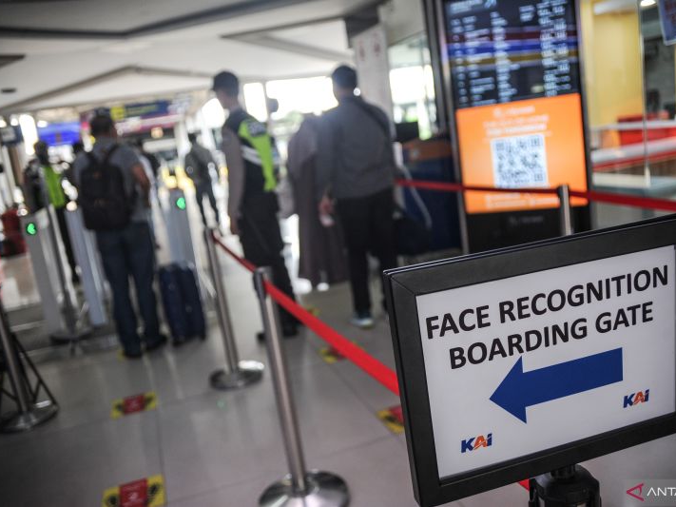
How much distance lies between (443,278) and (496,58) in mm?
4408

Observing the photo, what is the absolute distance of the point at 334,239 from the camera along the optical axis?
17.6 ft

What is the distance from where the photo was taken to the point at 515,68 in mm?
4943

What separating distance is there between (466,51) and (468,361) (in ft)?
14.6

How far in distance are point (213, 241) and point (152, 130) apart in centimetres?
2613

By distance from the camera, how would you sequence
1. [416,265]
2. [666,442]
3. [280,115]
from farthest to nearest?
[280,115], [666,442], [416,265]

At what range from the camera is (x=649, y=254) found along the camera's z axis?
112 cm

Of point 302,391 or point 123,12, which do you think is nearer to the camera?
point 302,391

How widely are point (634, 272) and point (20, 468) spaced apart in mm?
3017

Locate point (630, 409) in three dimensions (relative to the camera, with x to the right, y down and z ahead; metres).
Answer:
(0.56, 0.30, 1.16)

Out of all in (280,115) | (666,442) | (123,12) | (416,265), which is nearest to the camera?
(416,265)

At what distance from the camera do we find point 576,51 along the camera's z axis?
4.87 meters

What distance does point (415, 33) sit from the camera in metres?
5.58

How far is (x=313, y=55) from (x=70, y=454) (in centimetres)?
778

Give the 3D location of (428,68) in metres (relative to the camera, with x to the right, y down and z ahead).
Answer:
(0.82, -1.67, 5.52)

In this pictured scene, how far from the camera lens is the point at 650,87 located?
4.92m

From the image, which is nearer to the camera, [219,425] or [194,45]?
[219,425]

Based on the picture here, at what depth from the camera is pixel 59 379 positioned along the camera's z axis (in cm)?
422

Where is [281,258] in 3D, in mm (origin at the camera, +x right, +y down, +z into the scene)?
(-398, 34, 4370)

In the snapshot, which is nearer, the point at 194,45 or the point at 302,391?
the point at 302,391

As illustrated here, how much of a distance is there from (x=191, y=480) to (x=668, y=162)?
453 cm

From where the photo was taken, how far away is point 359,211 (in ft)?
13.7

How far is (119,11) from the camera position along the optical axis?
17.6 feet
